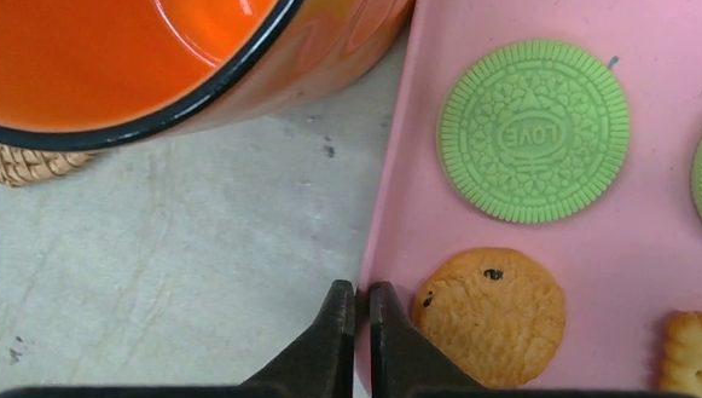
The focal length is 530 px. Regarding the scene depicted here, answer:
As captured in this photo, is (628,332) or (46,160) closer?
(628,332)

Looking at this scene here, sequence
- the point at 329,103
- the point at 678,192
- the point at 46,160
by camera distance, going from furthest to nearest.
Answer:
1. the point at 46,160
2. the point at 329,103
3. the point at 678,192

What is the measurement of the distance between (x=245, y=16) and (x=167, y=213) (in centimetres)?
6.7

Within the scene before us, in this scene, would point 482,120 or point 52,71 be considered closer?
point 52,71

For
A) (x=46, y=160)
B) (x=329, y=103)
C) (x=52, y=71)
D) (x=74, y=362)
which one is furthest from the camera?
(x=74, y=362)

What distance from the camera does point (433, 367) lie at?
0.083m

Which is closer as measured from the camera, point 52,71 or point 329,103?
point 52,71

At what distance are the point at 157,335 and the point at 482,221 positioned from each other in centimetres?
11.8

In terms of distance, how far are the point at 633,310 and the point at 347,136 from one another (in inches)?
3.52

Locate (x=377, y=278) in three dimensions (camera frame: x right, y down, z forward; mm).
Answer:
(7, 22, 144)

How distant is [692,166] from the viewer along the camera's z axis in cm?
12.3

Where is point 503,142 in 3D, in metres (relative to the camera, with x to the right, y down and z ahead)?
(0.037, -0.014, 0.128)

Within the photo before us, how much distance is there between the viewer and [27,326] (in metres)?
0.195

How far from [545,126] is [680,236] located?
0.044 m

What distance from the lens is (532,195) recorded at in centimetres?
12.8

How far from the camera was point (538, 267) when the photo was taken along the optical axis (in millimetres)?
133

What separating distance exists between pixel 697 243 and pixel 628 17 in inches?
2.26

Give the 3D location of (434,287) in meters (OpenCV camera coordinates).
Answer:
(0.022, 0.023, 0.136)

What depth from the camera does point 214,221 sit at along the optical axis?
0.165 metres

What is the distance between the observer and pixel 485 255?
0.441ft

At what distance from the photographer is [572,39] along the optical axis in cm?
12.6

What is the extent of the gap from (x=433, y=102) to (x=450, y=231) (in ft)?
0.112

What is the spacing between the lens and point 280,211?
0.158m
